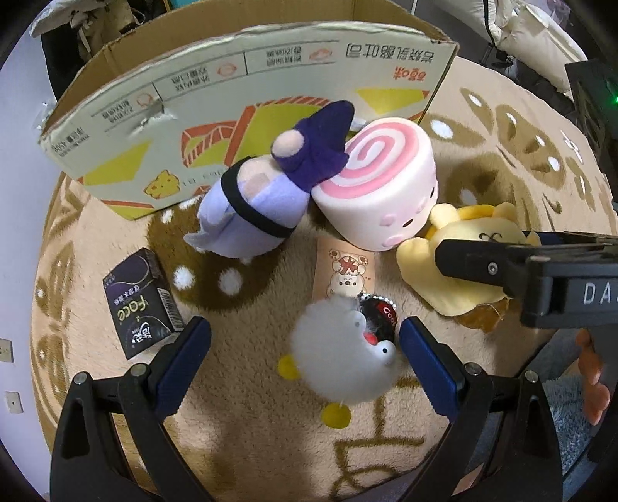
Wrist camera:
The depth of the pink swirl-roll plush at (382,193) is 4.3 in.
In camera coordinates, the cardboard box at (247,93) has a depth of 3.7 in.
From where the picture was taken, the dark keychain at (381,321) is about 4.6 in away.
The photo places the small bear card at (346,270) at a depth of 5.8 in.
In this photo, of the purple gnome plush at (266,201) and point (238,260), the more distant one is point (238,260).
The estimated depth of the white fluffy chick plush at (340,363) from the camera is 4.1 in.
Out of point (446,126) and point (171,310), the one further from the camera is point (446,126).
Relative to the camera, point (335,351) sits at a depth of 4.1 in.
